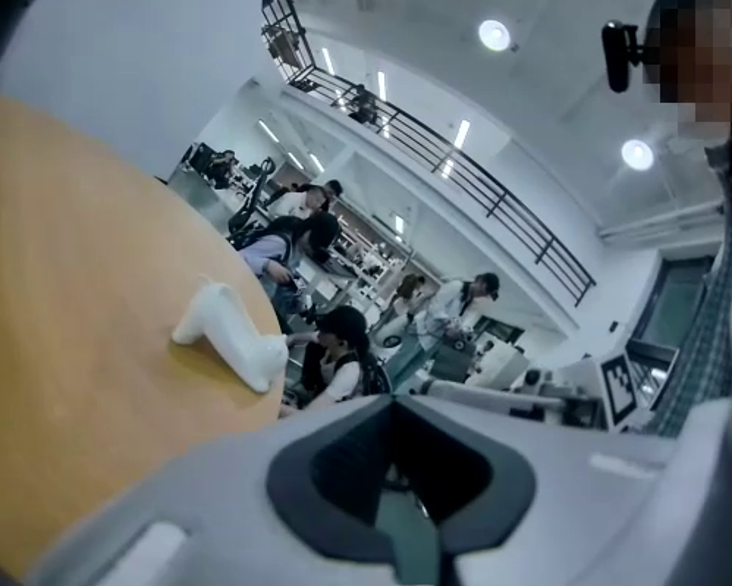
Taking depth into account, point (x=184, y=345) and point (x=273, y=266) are thirty-seven inches apart.
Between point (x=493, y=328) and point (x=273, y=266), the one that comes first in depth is point (x=273, y=266).
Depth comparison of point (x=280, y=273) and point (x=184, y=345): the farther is point (x=280, y=273).
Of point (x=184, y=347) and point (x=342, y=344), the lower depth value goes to point (x=184, y=347).
